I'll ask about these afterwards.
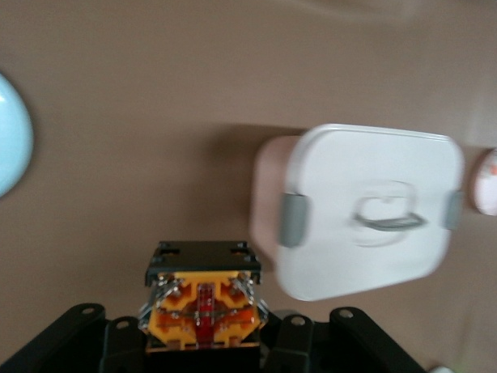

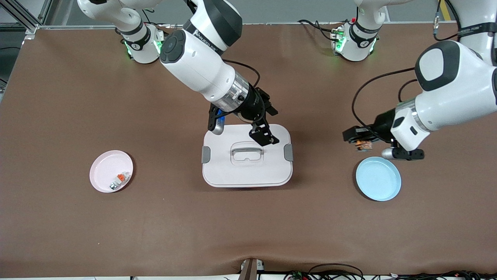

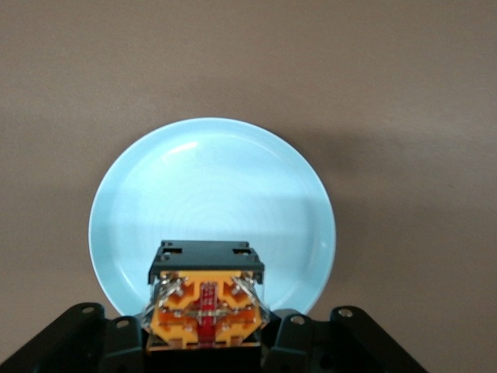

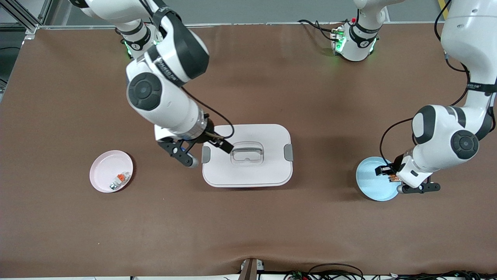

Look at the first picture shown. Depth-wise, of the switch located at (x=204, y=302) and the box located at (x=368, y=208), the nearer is the switch.
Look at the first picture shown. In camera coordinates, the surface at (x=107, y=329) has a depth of 109mm.
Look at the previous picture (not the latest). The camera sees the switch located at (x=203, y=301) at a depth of 105mm.
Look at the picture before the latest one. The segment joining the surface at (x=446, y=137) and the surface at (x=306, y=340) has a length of 221mm.
